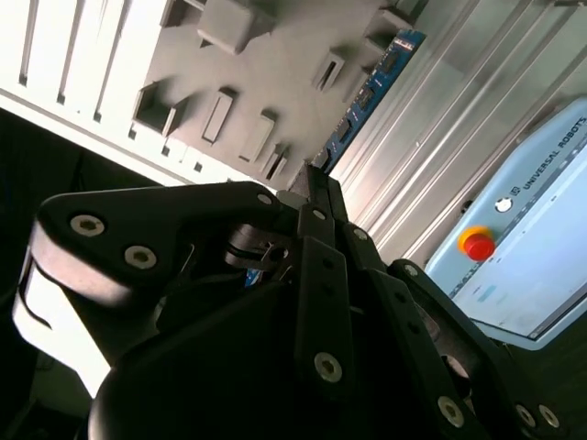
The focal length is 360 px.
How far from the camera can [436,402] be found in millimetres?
69

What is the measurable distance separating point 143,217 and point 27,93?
41.3 centimetres

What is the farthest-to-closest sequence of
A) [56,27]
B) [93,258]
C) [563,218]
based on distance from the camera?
[563,218] > [56,27] > [93,258]

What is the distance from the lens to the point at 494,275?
0.430m

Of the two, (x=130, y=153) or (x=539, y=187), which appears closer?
(x=539, y=187)

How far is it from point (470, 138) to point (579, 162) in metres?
0.103

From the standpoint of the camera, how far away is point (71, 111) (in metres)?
0.393

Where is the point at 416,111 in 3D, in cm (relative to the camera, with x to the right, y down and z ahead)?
(12.9, -10.9, 37.4)

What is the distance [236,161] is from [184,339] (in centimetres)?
35.2

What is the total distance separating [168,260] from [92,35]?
376 mm

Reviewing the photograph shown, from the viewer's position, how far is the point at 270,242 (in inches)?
4.56

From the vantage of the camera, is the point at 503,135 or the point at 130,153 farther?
the point at 130,153

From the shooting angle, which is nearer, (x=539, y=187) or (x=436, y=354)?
(x=436, y=354)

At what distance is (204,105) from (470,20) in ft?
0.875

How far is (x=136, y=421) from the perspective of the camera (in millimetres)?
51

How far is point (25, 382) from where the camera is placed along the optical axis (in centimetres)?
171.4

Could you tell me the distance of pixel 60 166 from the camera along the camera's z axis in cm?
129.7

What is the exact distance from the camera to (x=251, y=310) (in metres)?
0.079

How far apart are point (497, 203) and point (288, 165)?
0.733ft

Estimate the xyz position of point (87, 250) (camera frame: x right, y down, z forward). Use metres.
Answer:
(-0.039, 0.006, 0.069)

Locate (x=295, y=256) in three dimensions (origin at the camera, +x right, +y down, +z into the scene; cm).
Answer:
(0.1, 1.1, 9.9)

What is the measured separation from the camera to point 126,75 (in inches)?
14.57

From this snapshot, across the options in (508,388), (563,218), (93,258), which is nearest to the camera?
(93,258)
